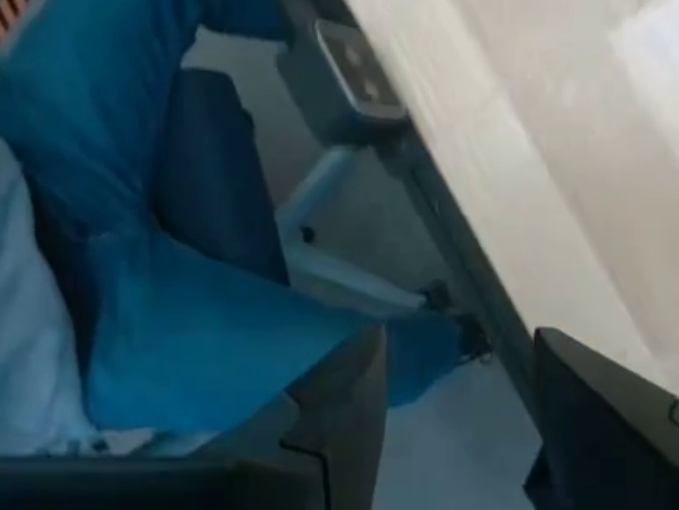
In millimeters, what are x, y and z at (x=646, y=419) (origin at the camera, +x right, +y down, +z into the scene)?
(39, 21, 65)

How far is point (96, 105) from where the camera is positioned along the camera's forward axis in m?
0.54

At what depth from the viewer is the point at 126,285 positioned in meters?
0.49

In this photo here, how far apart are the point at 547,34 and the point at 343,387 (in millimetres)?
207

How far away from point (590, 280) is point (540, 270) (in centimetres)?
2.3

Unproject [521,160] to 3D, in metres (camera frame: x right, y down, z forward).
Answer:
(0.082, -0.043, 0.238)

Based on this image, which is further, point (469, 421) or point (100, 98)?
point (469, 421)

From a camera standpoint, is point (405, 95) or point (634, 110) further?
point (405, 95)

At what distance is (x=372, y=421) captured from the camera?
8.5 cm

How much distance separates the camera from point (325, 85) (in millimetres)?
223

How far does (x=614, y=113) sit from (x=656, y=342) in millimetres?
99

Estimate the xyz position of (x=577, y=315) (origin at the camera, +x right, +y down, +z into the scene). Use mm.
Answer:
(107, 27, 235)

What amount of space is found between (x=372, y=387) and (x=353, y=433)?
12mm

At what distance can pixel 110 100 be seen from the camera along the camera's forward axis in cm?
54.4

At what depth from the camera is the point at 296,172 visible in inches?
45.26

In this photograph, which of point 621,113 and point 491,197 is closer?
point 621,113

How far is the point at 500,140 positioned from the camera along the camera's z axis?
242 mm

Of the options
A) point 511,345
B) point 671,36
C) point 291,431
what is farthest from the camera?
point 511,345

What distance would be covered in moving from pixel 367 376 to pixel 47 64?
0.56 m

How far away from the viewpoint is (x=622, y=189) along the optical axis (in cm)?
21.8

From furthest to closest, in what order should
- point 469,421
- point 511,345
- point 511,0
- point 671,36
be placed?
point 469,421
point 511,345
point 511,0
point 671,36

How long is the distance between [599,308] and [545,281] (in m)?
0.03

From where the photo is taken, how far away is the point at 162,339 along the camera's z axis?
48.7 cm
